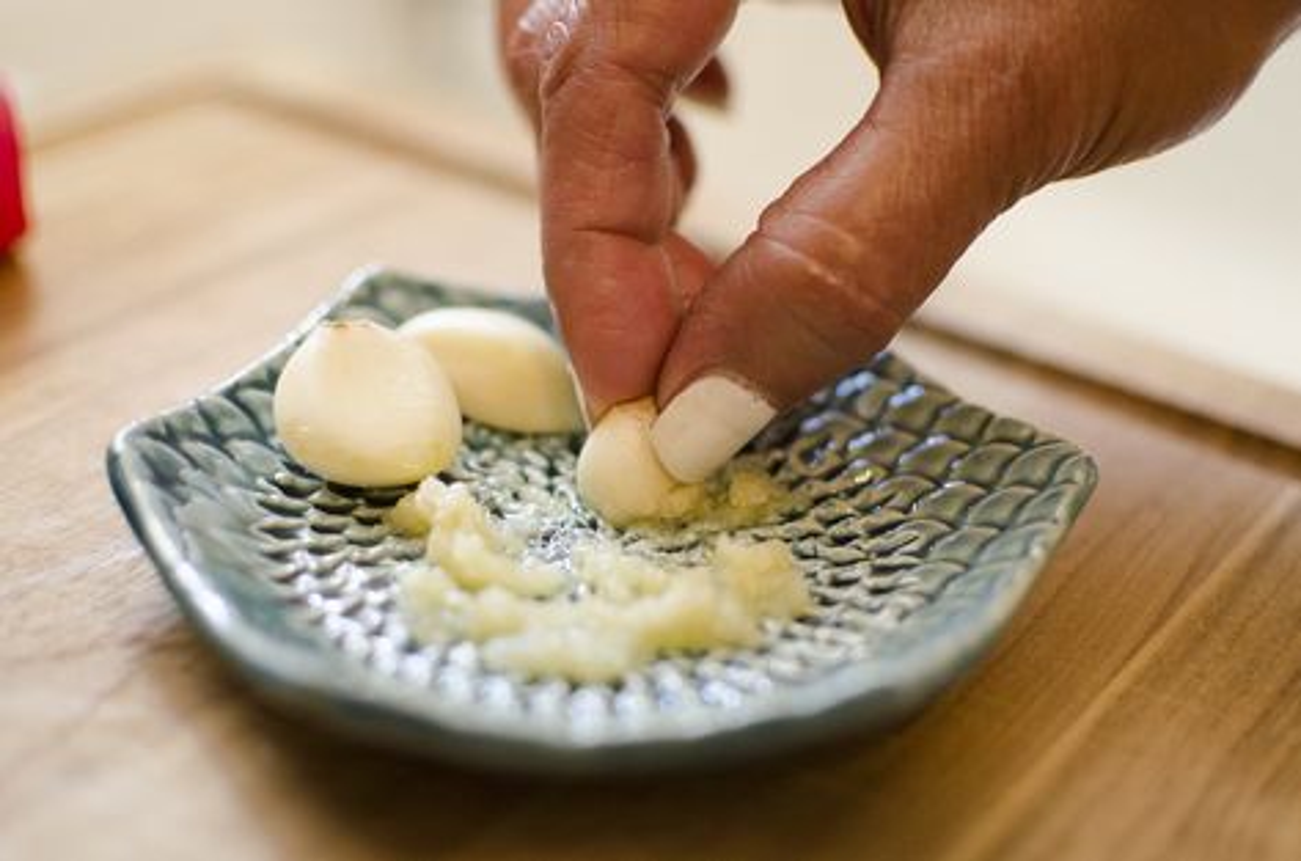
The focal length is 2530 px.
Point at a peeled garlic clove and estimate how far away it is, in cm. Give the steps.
Location: (367, 408)
Opposite edges: (281, 372), (457, 447)
Size in pixels = sqrt((457 - 281)^2 + (447 - 372)^2) = 191 px
Actual size ≈ 2.3 cm
Depth = focal length * actual size / size in pixels = 2530 * 2.3 / 191 = 30.5 cm
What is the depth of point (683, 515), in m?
0.308
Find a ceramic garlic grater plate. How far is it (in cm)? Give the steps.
Location: (818, 675)
Opposite edges: (158, 568), (1041, 568)
Size in pixels = 1041 - 158 = 883 px
Actual size ≈ 10.0 cm
Depth = focal length * actual size / size in pixels = 2530 * 10.0 / 883 = 28.7 cm
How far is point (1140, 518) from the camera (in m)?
0.331
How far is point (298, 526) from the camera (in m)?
0.299
